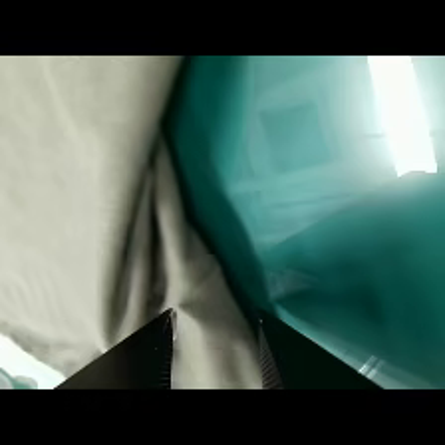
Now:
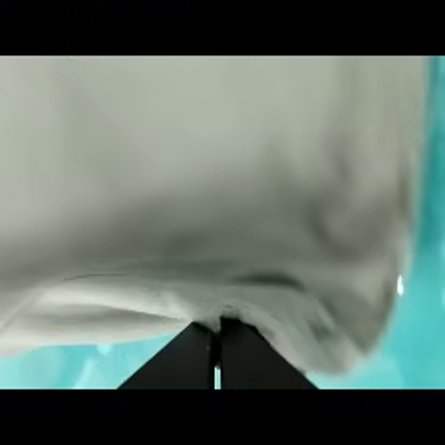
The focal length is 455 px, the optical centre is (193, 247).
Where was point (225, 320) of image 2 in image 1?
on the gripper
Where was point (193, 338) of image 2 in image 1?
on the gripper
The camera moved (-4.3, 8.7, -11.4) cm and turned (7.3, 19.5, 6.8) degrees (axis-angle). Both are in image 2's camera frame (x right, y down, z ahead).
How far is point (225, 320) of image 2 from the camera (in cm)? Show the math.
Same point in image 1: it moves with the camera, so can't triangulate
Depth ≈ 15.5 cm
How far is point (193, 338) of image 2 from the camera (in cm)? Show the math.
Same point in image 1: it moves with the camera, so can't triangulate
Depth ≈ 13.7 cm
